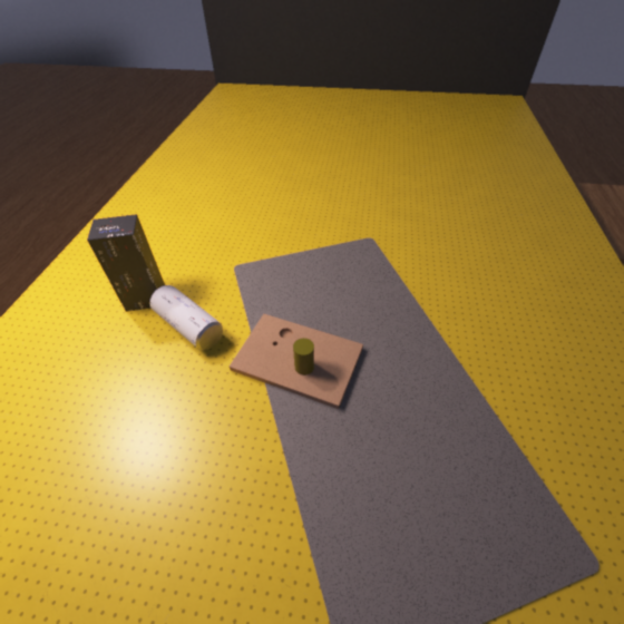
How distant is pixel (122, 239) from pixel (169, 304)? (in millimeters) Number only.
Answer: 122
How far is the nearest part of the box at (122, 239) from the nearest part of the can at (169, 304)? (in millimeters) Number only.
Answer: 8
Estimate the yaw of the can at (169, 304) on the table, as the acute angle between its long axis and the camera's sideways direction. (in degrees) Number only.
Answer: 42
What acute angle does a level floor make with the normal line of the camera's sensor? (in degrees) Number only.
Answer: 48
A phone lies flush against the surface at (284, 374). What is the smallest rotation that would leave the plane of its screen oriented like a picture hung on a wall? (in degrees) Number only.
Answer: 90
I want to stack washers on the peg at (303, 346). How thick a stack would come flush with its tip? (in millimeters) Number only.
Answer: 52
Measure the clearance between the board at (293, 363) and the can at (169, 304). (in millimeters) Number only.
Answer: 41
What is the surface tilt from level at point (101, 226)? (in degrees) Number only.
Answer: 0
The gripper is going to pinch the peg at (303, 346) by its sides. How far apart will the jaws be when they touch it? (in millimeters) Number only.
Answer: 30
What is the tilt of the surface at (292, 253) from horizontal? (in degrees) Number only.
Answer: 4
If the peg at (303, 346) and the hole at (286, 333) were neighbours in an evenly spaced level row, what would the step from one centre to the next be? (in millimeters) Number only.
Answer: 74
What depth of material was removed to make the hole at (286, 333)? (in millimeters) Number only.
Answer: 9
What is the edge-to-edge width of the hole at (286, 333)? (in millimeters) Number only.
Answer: 22
